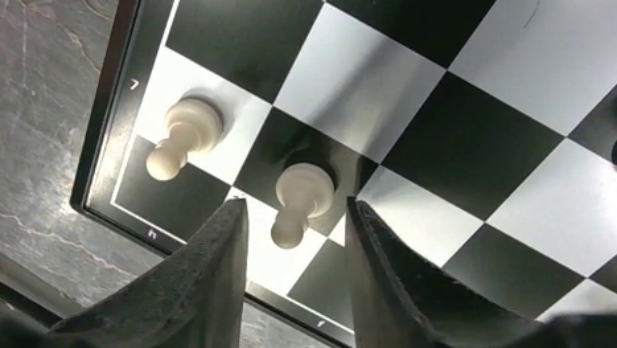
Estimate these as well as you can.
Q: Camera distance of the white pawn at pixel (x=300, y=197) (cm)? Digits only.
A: 15.0
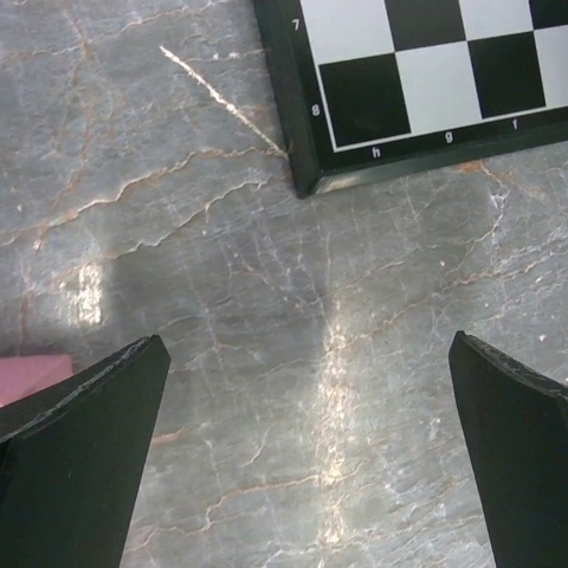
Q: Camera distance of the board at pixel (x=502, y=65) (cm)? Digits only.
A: 20.7
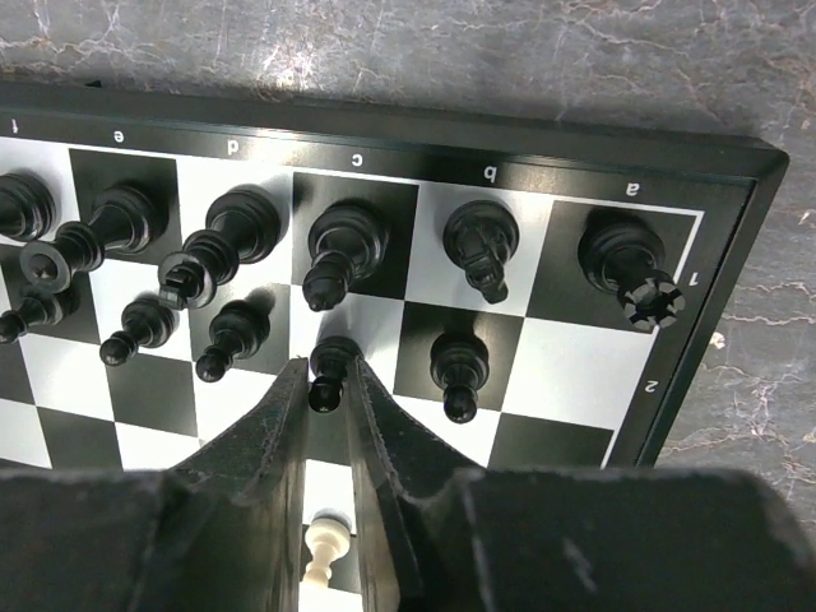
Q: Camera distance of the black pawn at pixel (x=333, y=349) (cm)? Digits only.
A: 15.4
